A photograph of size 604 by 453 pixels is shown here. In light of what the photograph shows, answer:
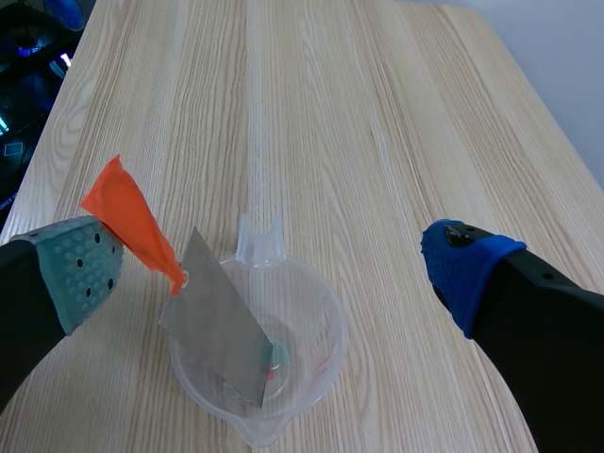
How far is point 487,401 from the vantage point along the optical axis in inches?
10.97

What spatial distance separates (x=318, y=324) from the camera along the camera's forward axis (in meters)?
0.293

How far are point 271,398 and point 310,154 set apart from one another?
0.795ft

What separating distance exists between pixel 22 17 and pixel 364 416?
3.831 ft

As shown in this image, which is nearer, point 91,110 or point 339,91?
point 91,110

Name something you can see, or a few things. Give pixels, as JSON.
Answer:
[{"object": "metal strip", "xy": [222, 330]}]

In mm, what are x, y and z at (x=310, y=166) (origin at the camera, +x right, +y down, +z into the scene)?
(3, -60, 386)

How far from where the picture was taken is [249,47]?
48.5cm

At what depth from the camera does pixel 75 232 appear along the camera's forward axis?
9.2 centimetres

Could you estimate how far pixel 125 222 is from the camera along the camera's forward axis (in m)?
0.104

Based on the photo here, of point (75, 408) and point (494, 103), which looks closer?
point (75, 408)

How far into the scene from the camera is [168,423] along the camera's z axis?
9.58 inches

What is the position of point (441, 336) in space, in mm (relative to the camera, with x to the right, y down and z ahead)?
(110, 92, 303)

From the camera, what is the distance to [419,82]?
491 mm

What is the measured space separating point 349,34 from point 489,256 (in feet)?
1.739

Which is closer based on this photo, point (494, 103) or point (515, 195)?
point (515, 195)

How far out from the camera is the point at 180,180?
1.167ft

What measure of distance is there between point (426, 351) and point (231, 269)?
0.173 meters
